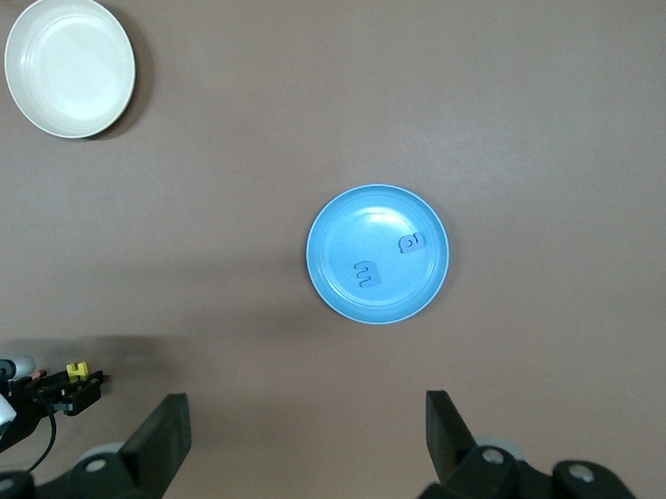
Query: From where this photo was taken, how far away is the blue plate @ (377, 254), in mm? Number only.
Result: 578
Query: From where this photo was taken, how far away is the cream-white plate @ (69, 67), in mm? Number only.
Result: 594
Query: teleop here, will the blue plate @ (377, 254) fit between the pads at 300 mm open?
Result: yep
